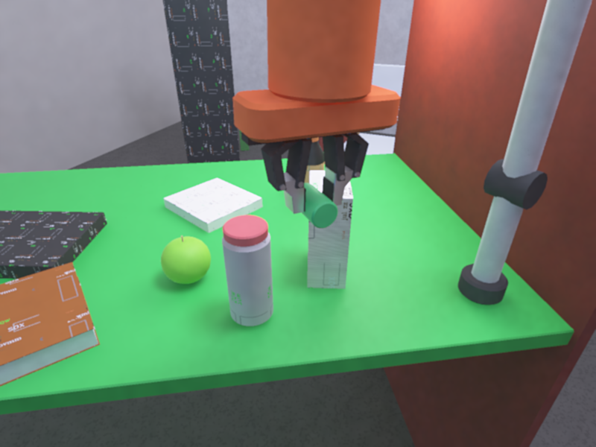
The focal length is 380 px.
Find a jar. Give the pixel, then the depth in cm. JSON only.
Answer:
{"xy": [248, 269], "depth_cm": 48.9}

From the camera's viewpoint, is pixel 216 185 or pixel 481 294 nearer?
pixel 481 294

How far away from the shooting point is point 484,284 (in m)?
0.574

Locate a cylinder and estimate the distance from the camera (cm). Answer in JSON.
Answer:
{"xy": [319, 208], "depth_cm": 29.9}

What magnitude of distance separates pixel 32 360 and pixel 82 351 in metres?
0.055

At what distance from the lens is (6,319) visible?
51.5 cm

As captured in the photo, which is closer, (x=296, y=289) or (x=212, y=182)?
(x=296, y=289)

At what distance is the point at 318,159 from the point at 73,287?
0.513 metres

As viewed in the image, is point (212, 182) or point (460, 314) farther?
point (212, 182)

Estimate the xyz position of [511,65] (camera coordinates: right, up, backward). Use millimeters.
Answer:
(353, 260, -630)

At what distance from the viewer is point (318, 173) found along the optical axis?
1.986ft

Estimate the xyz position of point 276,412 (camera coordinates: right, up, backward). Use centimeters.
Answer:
(-7.2, -61.8, -124.7)

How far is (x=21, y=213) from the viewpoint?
0.770m

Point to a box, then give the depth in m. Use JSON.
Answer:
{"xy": [329, 243], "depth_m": 0.573}

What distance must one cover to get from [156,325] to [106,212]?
39.4 cm

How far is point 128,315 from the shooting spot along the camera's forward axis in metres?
0.566

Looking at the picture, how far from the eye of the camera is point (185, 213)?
0.796 m

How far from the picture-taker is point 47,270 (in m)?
0.609

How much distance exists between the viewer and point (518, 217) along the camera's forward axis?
1.712 feet

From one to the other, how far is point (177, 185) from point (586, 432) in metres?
1.439
